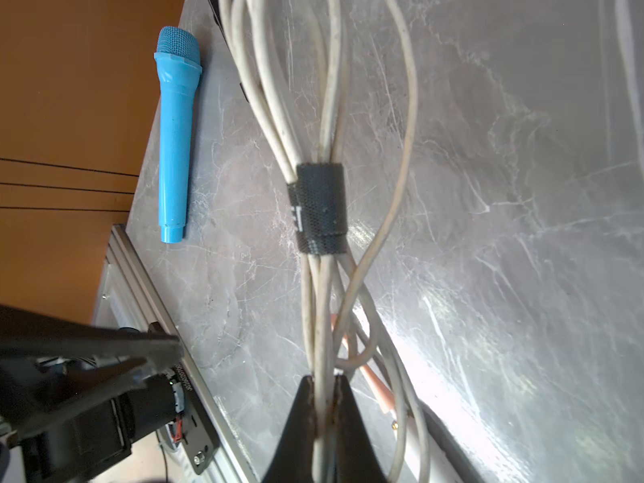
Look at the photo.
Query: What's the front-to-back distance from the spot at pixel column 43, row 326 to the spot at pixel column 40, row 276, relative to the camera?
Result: About 37.8 centimetres
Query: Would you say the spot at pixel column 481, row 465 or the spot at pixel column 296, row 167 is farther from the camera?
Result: The spot at pixel column 481, row 465
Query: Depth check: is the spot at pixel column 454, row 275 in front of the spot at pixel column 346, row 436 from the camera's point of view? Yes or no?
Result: No
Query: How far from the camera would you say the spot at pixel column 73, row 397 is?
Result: About 12.7 centimetres
